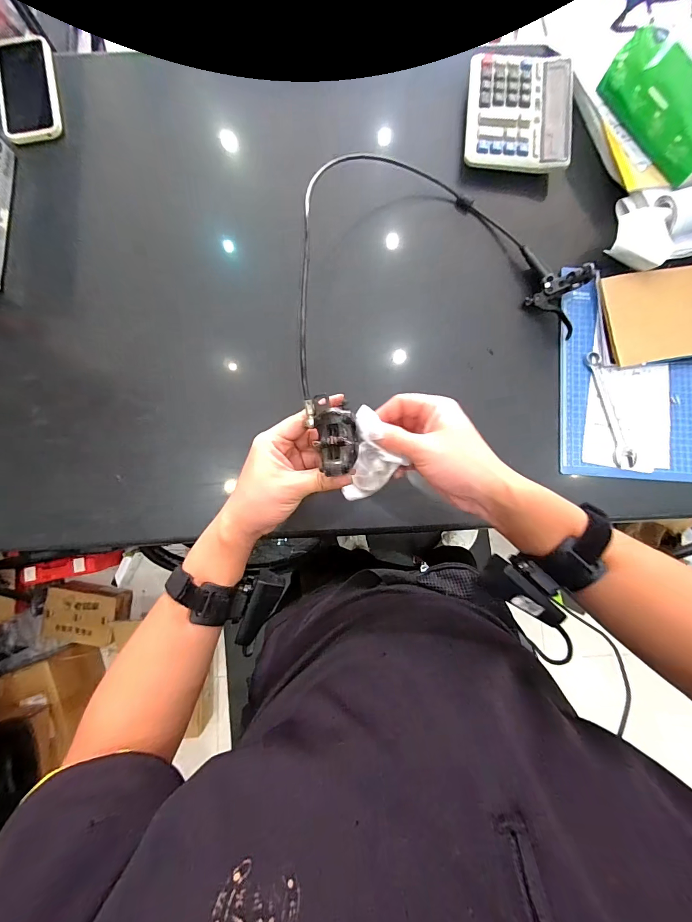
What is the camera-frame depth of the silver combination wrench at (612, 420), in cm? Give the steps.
Opposite edges: (594, 352), (628, 469)
Actual size across the view ≈ 17.8 cm
Size in pixels = √((628 − 594)² + (469 − 352)²) = 122 px
Focal length ≈ 360 px
Depth = focal length × actual size ÷ size in pixels = 360 × 17.8 ÷ 122 = 52.5 cm
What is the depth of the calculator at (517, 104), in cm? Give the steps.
Opposite edges: (517, 53), (517, 172)
Actual size across the view ≈ 18.2 cm
Size in pixels = 172 − 53 = 119 px
Depth = focal length × actual size ÷ size in pixels = 360 × 18.2 ÷ 119 = 55.1 cm
